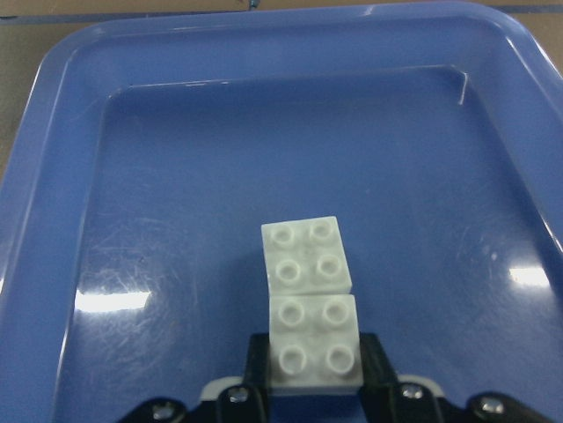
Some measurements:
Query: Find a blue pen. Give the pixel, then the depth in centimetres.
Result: no blue pen in this image
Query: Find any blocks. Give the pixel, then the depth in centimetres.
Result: (308, 300), 15.2 cm
